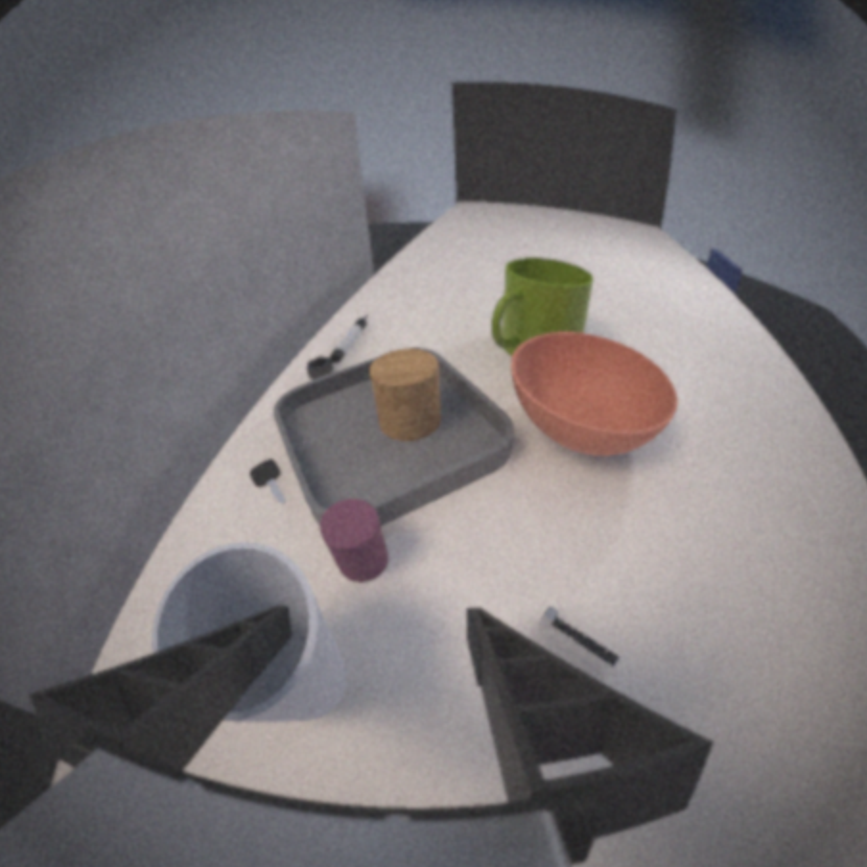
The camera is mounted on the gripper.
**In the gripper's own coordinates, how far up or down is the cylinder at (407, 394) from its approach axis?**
up 0.118m

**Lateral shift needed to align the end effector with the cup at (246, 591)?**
left 0.067m

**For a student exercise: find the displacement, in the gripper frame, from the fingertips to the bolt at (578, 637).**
right 0.104m, down 0.030m, forward 0.044m

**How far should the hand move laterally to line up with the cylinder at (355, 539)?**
left 0.018m

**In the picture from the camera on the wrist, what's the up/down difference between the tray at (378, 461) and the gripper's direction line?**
up 0.071m

